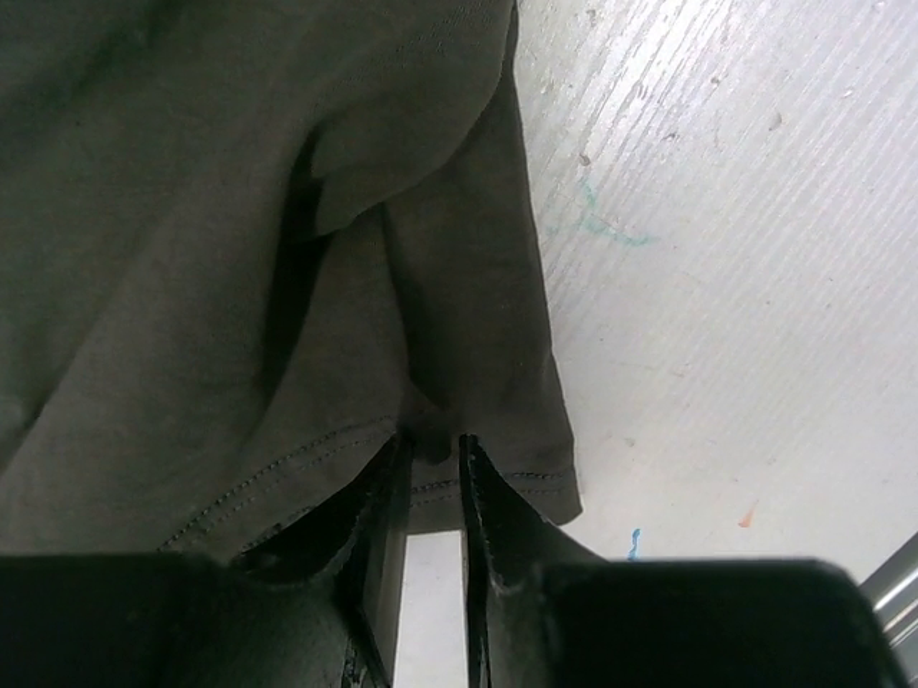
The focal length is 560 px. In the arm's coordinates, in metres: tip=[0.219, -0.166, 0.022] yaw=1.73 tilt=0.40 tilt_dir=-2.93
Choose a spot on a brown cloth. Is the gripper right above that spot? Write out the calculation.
Brown cloth: pixel (268, 251)
Spot straight below the gripper: (438, 435)
Offset right in the image ~ -0.035 m
Offset up in the image ~ 0.051 m
Image right, in the arm's axes = (cos(yaw), sin(yaw)) = (cos(1.73), sin(1.73)) = (-0.159, 0.987)
Image up, in the arm's axes = (-sin(yaw), cos(yaw)) = (-0.987, -0.159)
Move = offset right * image right + offset up * image up = -0.035 * (-0.159, 0.987) + 0.051 * (-0.987, -0.159) = (-0.045, -0.043) m
Goal = tip + move = (0.219, -0.166) + (-0.045, -0.043) = (0.174, -0.209) m
Length of the move = sqrt((-0.045)**2 + (-0.043)**2) = 0.062 m
Lined up (within 0.02 m)? 0.062 >= 0.02, so no
